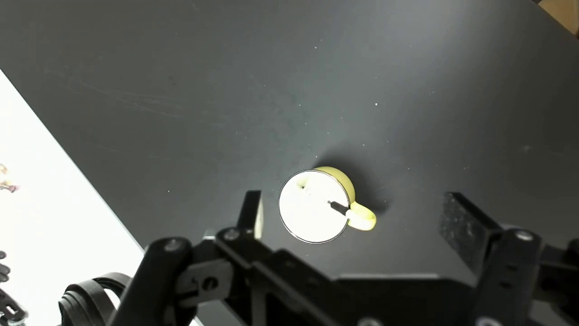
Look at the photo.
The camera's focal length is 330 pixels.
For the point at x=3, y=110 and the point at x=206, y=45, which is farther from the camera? The point at x=3, y=110
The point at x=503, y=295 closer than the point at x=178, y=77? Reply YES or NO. YES
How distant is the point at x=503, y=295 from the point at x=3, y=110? About 93.6 cm
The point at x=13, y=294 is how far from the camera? About 78.1 cm
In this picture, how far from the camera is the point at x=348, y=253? About 50.7 cm
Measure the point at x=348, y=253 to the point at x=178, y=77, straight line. About 40.3 cm
